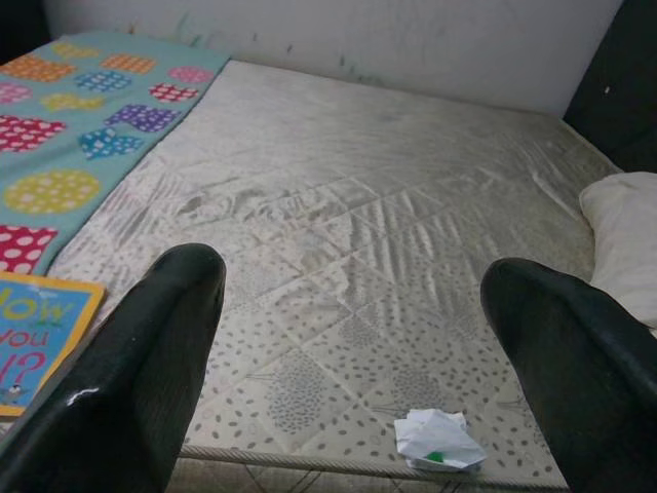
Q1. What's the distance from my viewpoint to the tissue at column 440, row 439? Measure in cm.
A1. Roughly 43.4 centimetres from the viewpoint.

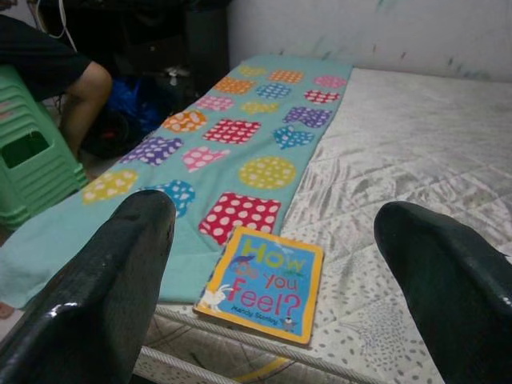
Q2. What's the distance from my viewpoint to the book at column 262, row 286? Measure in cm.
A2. Roughly 52.6 centimetres from the viewpoint.

